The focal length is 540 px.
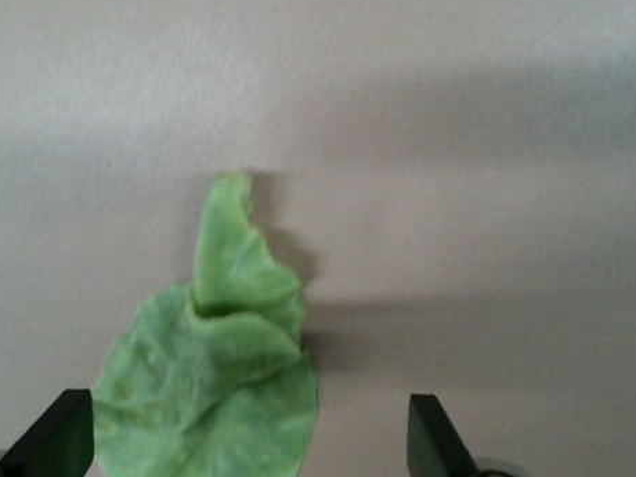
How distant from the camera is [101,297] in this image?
21.0 centimetres

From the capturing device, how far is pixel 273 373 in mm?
204

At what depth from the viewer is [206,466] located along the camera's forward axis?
0.221 metres

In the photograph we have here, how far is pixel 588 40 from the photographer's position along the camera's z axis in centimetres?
17.6

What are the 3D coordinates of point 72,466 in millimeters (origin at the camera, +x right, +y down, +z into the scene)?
(-63, 59, 136)

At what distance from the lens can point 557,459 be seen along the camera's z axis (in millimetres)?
212

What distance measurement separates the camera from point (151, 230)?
0.661 ft

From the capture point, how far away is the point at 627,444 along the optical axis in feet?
0.684

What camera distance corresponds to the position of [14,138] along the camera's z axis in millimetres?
196

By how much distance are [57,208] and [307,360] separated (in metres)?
0.113

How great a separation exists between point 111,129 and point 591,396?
20.3 cm

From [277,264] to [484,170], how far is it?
0.079 metres

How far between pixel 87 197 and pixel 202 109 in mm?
57

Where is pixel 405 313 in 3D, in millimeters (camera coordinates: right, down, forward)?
(32, 27, 202)

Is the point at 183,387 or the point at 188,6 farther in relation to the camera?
the point at 183,387

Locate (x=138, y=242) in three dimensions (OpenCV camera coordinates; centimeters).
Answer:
(-6.9, 0.2, 20.3)

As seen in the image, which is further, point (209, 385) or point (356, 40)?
point (209, 385)

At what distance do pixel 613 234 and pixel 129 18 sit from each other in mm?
185

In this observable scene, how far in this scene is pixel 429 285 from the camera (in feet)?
0.653

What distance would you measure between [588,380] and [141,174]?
182 mm
